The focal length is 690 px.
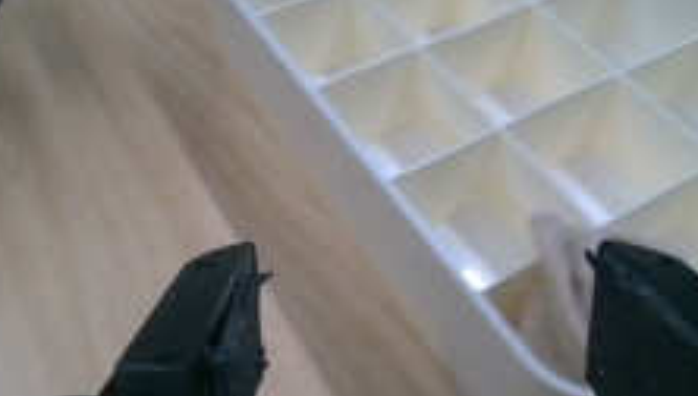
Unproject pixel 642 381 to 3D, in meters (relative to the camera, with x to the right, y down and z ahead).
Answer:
(0.036, 0.023, 0.081)

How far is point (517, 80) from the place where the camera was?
13.86 inches

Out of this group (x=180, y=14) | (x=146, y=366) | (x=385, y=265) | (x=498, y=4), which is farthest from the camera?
(x=180, y=14)

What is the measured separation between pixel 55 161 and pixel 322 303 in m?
0.152

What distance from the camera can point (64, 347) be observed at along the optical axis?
268mm

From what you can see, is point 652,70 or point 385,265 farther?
point 652,70

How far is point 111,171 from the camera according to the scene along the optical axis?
32.6 centimetres

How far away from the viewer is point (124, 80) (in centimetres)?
36.6

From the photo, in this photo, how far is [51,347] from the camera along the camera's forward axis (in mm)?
268

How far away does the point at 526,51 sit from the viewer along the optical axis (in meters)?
0.340

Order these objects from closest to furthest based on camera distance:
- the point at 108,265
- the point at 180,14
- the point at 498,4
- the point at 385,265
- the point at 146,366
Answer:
the point at 146,366
the point at 385,265
the point at 108,265
the point at 498,4
the point at 180,14

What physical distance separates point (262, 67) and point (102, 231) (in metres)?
0.101

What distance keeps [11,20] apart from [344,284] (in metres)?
0.263

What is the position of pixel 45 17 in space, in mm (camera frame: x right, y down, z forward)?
(-174, -103, 403)

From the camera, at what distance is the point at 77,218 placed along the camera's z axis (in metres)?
0.308

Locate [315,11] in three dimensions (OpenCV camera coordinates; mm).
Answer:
(-16, -90, 337)

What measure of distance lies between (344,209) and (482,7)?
0.480 ft

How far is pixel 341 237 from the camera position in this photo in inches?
11.78

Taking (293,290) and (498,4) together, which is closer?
(293,290)

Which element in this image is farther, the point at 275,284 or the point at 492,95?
the point at 492,95

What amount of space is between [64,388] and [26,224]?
86 millimetres

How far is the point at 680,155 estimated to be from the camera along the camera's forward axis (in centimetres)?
27.8

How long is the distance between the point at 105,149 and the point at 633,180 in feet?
0.815
